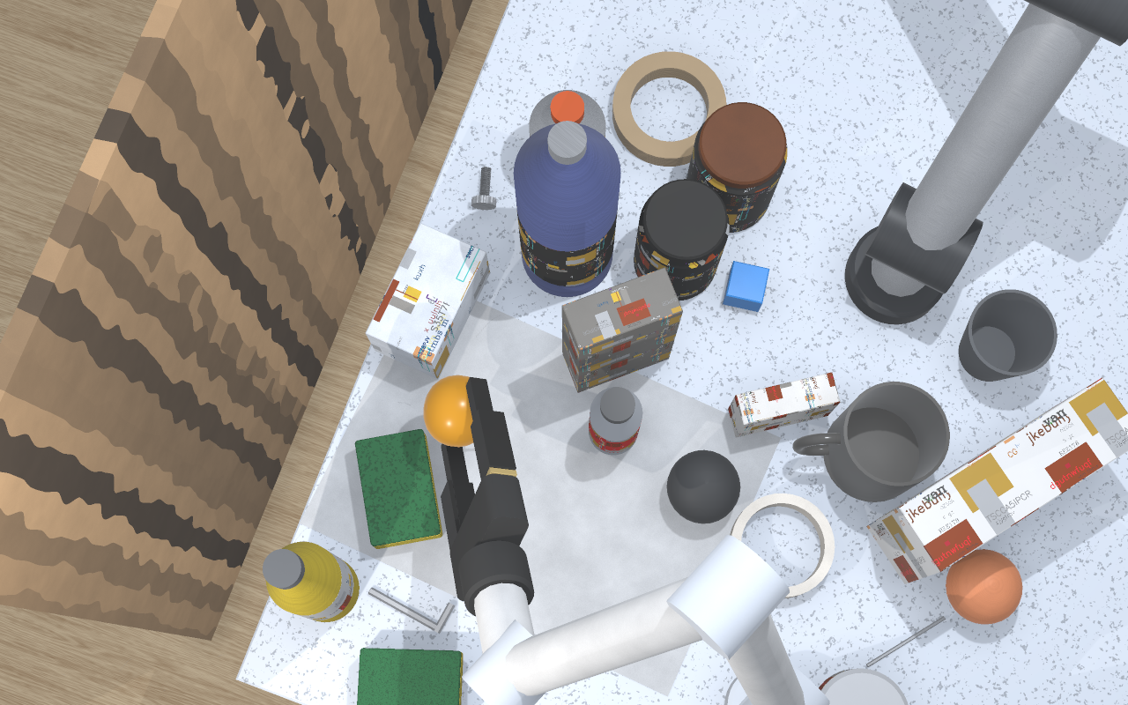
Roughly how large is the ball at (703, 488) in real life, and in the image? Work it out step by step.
True span ≈ 6.5 cm
Opposite edges: (703, 450), (703, 523)
Span in the image = 523 - 450 = 73 px
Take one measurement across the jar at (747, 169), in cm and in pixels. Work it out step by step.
True span ≈ 8.1 cm
Opposite edges: (694, 148), (777, 182)
Span in the image = √((777 - 694)² + (182 - 148)²) = 90 px
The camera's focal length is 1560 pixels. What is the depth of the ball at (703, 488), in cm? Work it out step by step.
Depth = focal length · true span / span in the image = 1560 · 6.5 / 73 = 138.9 cm
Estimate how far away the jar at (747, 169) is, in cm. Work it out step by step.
Depth = focal length · true span / span in the image = 1560 · 8.1 / 90 = 140.4 cm
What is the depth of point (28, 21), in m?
2.433
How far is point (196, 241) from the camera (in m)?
1.572
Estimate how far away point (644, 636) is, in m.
1.029
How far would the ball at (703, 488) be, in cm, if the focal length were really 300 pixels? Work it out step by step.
Depth = focal length · true span / span in the image = 300 · 6.5 / 73 = 26.7 cm
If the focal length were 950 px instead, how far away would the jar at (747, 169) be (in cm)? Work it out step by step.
Depth = focal length · true span / span in the image = 950 · 8.1 / 90 = 85.5 cm
